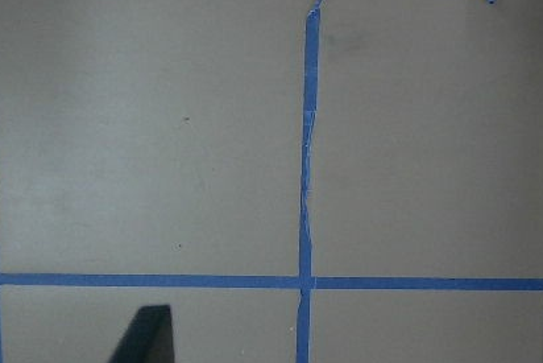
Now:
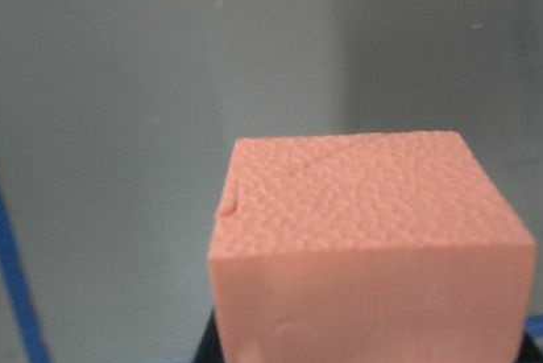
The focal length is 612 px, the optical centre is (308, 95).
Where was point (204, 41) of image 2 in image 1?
out of view
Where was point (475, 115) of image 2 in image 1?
out of view
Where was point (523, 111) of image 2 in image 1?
out of view
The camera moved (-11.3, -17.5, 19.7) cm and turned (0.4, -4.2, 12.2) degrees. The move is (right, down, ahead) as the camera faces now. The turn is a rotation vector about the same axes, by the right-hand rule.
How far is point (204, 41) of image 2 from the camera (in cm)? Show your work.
In image 1: out of view, so can't triangulate
Depth ≈ 23.5 cm
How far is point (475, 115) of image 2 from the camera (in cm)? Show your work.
In image 1: out of view, so can't triangulate
Depth ≈ 23.8 cm
